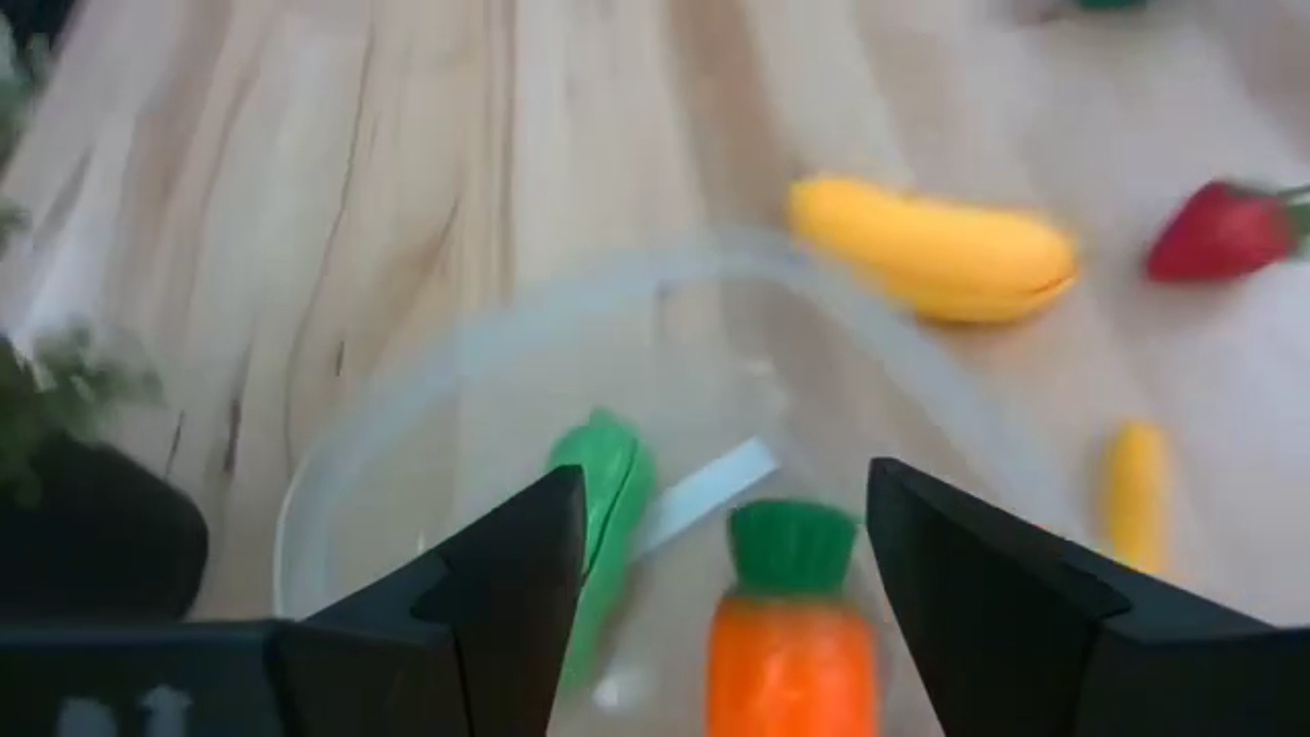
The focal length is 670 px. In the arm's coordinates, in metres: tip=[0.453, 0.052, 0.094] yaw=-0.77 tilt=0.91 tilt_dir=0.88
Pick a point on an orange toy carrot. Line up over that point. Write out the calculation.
Orange toy carrot: at (793, 676)
Where the gripper would land: (730, 589)
Offset right in the picture ≈ 0.013 m
Offset up in the picture ≈ -0.021 m
Picture right, in the arm's axes = (cos(yaw), sin(yaw)) = (cos(-0.77), sin(-0.77)) = (0.718, -0.696)
Picture up, in the arm's axes = (-sin(yaw), cos(yaw)) = (0.696, 0.718)
Move = offset right × picture right + offset up × picture up = 0.013 × (0.718, -0.696) + (-0.021) × (0.696, 0.718) = (-0.005, -0.024) m
Target = tip + move = (0.453, 0.052) + (-0.005, -0.024) = (0.448, 0.028) m
Distance to move = √((-0.005)² + (-0.024)²) = 0.025 m
Lined up before moving (within 0.02 m)? 0.025 ≥ 0.02, so no
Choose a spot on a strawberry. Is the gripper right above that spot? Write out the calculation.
Strawberry: at (1239, 226)
Where the gripper would land: (730, 589)
Offset right in the picture ≈ 0.165 m
Offset up in the picture ≈ 0.107 m
Picture right, in the arm's axes = (cos(yaw), sin(yaw)) = (cos(-0.77), sin(-0.77)) = (0.718, -0.696)
Picture up, in the arm's axes = (-sin(yaw), cos(yaw)) = (0.696, 0.718)
Move = offset right × picture right + offset up × picture up = 0.165 × (0.718, -0.696) + 0.107 × (0.696, 0.718) = (0.193, -0.038) m
Target = tip + move = (0.453, 0.052) + (0.193, -0.038) = (0.646, 0.014) m
Distance to move = √(0.193² + (-0.038)²) = 0.197 m
Lined up (within 0.02 m)? 0.197 ≥ 0.02, so no
